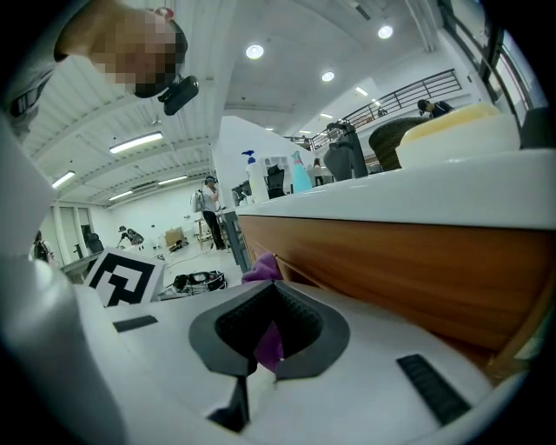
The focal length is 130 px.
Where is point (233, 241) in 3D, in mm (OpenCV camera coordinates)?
(-382, 220, 1149)

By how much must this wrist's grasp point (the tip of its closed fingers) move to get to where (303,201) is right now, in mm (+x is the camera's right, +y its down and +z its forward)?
(33, -68, 12)

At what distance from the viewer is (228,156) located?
3166mm

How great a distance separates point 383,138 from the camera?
40.7cm

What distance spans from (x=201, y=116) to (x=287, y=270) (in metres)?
3.361

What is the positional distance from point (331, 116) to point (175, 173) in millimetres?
6844

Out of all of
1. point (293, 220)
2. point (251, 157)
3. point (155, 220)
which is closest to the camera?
point (293, 220)

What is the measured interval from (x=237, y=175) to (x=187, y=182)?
293.0 cm

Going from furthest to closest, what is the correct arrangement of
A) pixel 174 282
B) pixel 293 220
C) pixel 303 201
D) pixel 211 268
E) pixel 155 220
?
pixel 155 220 > pixel 211 268 > pixel 174 282 > pixel 293 220 > pixel 303 201

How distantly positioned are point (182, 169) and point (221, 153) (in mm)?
2409

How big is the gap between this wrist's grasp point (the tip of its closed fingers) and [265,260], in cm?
4.5

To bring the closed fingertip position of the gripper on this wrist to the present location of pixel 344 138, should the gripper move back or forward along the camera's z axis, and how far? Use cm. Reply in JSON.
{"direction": "forward", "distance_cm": 23.7}

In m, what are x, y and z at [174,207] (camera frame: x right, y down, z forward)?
(-3.949, -0.380, 4.379)

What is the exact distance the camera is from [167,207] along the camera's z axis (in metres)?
4.234

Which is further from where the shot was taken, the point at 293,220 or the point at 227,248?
the point at 227,248

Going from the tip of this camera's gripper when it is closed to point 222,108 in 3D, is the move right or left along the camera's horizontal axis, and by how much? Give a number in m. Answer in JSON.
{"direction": "left", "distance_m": 0.964}

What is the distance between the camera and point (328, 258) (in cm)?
11.2

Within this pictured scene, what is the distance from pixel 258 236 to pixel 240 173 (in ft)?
11.096

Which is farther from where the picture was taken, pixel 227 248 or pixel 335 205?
pixel 227 248

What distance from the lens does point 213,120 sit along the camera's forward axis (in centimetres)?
220.5

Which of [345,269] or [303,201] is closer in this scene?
[345,269]

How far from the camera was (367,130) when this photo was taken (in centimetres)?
394.5

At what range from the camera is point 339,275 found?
104 millimetres

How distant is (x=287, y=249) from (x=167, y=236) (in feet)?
17.130

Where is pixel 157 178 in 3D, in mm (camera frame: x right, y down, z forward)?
(-4397, -1438, 3823)

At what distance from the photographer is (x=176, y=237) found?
12.845 ft

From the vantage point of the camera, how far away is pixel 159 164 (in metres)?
3.400
